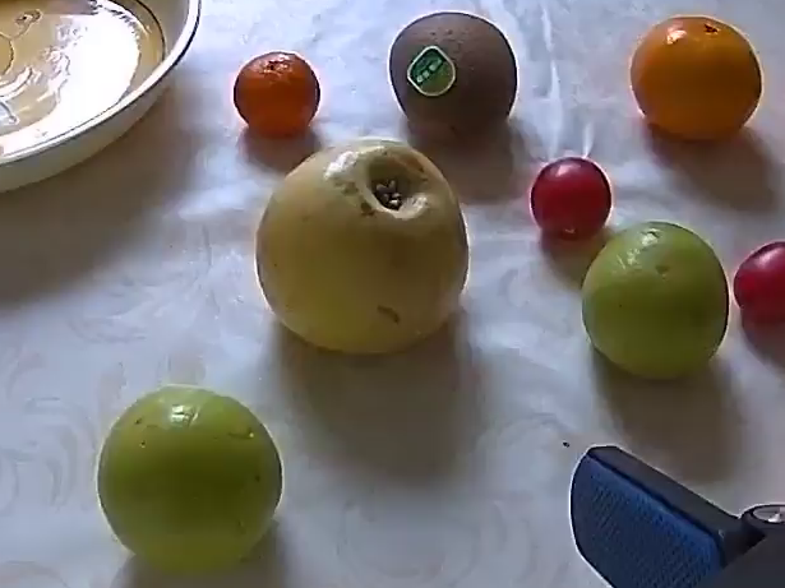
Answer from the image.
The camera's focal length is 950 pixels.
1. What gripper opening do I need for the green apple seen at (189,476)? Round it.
about 0.05 m
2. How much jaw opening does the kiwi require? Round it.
about 0.05 m
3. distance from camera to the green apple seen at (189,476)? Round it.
about 0.24 m
